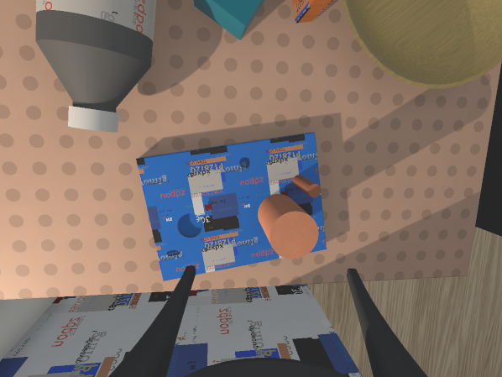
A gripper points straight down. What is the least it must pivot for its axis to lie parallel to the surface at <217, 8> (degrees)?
1

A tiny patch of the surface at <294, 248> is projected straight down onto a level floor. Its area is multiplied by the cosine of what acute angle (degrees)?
0

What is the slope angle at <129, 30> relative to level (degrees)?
48

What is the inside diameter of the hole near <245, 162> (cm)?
0.9

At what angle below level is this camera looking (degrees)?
77

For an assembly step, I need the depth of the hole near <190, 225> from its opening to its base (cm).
0.6

